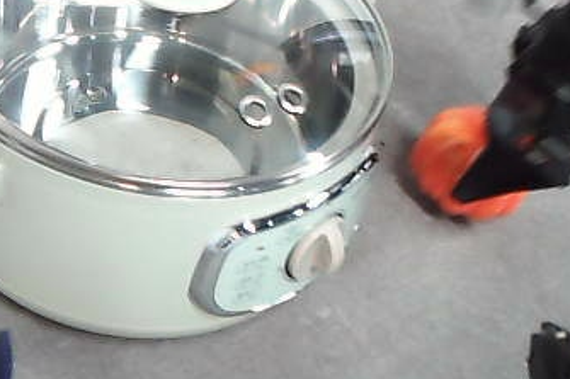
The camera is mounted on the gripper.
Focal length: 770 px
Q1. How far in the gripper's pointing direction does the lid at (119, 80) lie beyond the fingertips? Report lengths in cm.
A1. 38.9 centimetres

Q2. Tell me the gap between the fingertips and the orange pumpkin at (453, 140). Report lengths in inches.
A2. 15.6 inches

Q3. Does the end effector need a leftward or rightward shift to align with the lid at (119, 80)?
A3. left

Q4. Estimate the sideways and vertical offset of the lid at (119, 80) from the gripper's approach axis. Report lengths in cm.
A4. 10.2 centimetres left and 3.5 centimetres down

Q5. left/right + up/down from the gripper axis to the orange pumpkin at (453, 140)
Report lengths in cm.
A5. 11.7 centimetres right and 7.0 centimetres down

